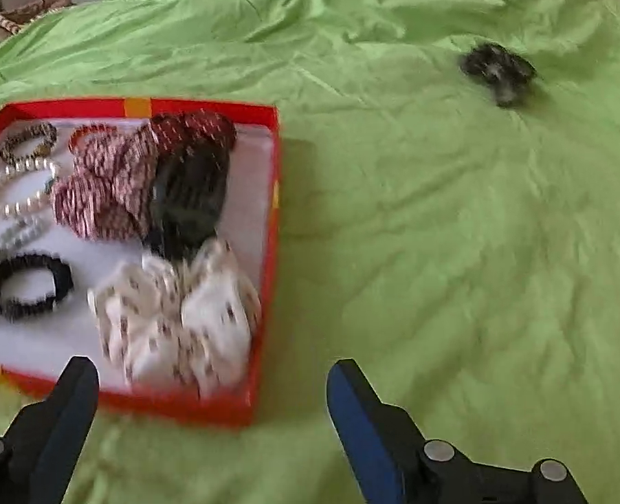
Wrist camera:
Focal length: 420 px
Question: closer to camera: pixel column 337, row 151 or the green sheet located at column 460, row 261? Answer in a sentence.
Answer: Of pixel column 337, row 151 and the green sheet located at column 460, row 261, nearest the camera position is the green sheet located at column 460, row 261.

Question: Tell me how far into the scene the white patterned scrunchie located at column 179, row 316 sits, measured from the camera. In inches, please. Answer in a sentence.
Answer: From the viewpoint of this photo, the white patterned scrunchie located at column 179, row 316 is 7.2 inches away.

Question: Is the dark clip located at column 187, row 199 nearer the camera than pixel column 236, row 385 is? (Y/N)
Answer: N.

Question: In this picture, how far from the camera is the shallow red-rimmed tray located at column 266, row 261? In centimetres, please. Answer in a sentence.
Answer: The shallow red-rimmed tray located at column 266, row 261 has a depth from the camera of 22.9 centimetres.

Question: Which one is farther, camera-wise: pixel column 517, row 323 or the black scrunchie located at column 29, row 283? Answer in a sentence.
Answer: Of pixel column 517, row 323 and the black scrunchie located at column 29, row 283, the one sitting further away is pixel column 517, row 323.

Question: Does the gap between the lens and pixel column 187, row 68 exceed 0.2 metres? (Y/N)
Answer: Y.

